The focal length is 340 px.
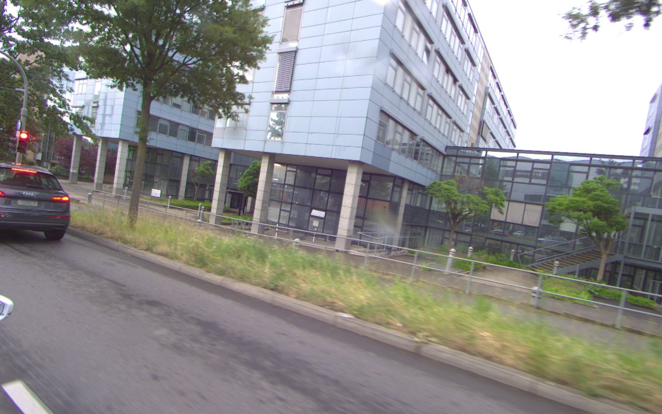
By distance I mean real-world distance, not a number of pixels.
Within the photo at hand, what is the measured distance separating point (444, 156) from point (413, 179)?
23.9ft

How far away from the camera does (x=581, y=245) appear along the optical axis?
2610cm

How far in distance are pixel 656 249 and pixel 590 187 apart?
6.29 meters

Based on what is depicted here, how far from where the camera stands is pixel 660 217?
2163cm

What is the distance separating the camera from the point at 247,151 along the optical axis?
25514 millimetres

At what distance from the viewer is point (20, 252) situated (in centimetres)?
664

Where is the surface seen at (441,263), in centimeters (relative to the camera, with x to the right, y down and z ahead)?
(656, 273, 2047)

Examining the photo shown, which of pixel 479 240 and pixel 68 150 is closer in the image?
pixel 479 240

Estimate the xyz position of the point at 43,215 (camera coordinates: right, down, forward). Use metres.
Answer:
(-6.16, -0.01, 7.26)

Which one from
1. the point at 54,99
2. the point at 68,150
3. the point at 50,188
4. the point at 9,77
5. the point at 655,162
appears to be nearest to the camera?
the point at 50,188

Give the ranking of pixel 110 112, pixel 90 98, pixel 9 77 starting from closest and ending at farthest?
pixel 9 77
pixel 110 112
pixel 90 98

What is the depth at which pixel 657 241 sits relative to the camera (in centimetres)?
2374

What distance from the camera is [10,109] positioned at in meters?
17.4

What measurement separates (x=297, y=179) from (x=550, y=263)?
2070 cm

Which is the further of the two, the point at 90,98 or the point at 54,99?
the point at 90,98

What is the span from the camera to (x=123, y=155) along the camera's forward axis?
37362 mm

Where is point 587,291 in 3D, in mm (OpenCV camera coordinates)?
(12671, 3590, 16939)

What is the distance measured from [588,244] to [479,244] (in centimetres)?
774

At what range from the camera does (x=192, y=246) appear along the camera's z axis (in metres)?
7.76

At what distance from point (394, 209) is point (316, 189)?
716cm

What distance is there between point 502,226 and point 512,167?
4872 mm

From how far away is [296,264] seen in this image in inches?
256

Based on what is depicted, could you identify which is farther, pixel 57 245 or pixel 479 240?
pixel 479 240
